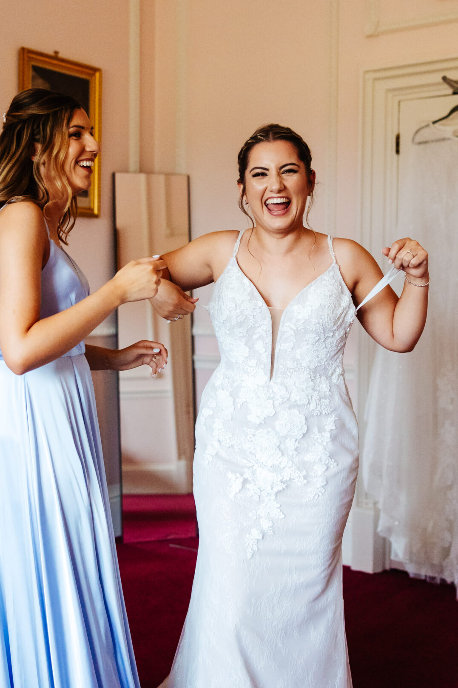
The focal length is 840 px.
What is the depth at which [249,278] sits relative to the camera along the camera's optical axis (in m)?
2.40

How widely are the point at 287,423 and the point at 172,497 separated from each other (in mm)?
2709

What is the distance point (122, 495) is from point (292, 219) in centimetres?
289

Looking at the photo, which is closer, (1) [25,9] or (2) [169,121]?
(1) [25,9]

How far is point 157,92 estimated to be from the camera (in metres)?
5.12

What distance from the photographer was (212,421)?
7.69 ft

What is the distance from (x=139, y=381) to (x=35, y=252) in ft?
9.94

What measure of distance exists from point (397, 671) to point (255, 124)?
2.95m

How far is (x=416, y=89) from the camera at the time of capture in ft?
13.6

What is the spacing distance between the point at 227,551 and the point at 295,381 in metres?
0.49

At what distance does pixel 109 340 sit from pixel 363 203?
5.31 feet

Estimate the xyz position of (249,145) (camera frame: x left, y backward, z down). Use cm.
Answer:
(-6, -240, -56)

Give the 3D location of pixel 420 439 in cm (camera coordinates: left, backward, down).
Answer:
(-90, -399, 45)

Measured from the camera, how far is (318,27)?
444cm

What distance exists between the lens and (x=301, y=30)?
4.50 meters

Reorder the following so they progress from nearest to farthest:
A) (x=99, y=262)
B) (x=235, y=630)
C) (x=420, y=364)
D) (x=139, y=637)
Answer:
(x=235, y=630) < (x=139, y=637) < (x=420, y=364) < (x=99, y=262)

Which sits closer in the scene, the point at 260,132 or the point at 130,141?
the point at 260,132

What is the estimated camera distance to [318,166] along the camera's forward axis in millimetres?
4467

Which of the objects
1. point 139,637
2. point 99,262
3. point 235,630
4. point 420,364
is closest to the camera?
point 235,630

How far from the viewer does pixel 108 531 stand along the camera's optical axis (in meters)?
1.98

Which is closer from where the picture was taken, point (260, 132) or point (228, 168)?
point (260, 132)

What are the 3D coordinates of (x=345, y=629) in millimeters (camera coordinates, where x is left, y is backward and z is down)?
(-469, -3386, 1147)

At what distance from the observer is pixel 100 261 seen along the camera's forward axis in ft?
15.6
